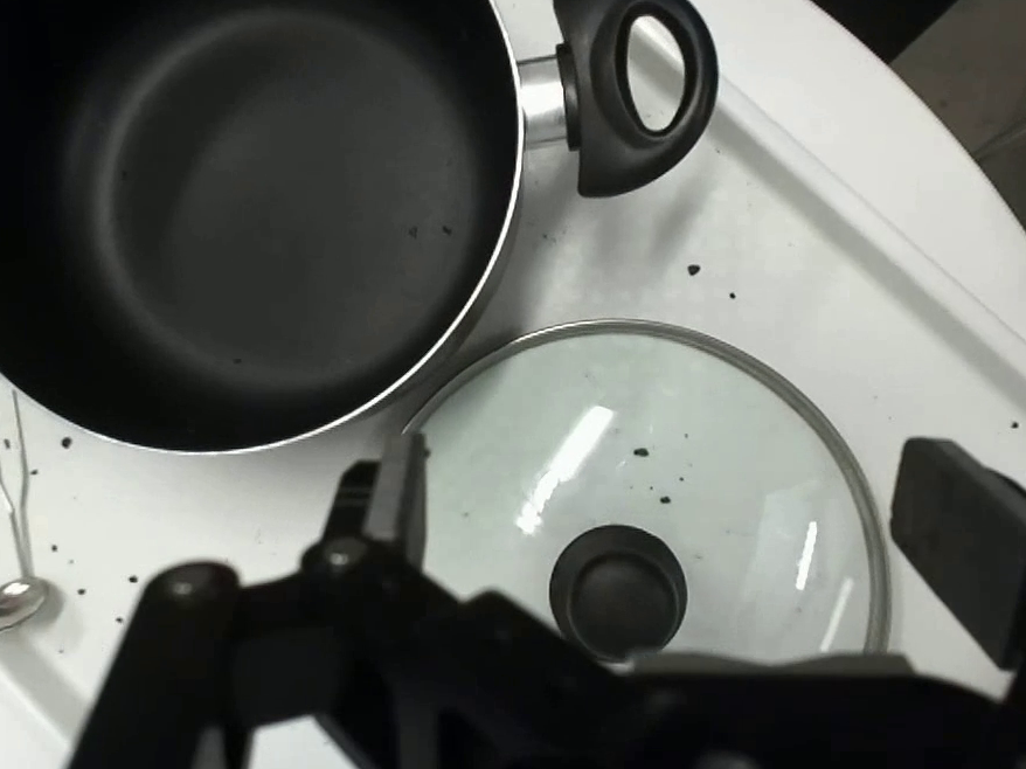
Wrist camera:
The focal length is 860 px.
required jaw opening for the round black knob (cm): 6
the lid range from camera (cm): 42
